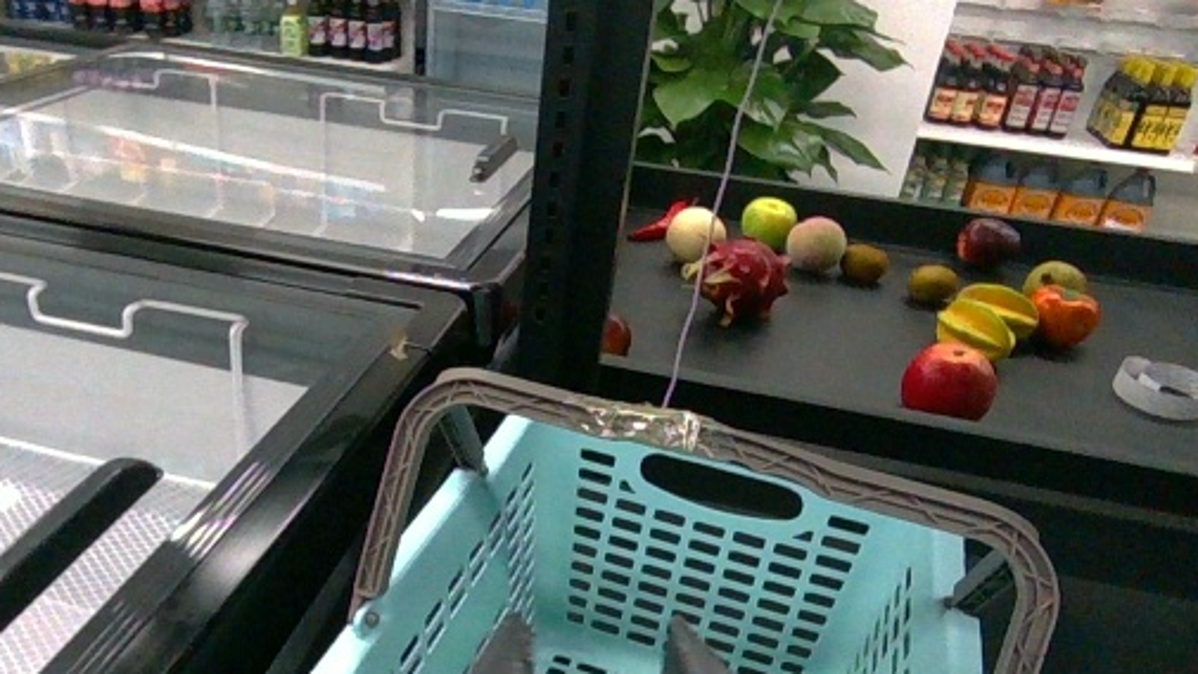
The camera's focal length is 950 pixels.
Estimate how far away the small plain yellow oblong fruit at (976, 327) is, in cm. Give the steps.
Physical size ≈ 9.6 cm
Edge pixels: (938, 314), (1014, 341)
Size in pixels = √((1014 - 938)² + (341 - 314)²) = 81 px
Depth = focal length × physical size / size in pixels = 950 × 9.6 / 81 = 112.6 cm
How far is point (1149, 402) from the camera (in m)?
1.130
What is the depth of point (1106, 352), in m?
1.256
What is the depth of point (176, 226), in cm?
96.1
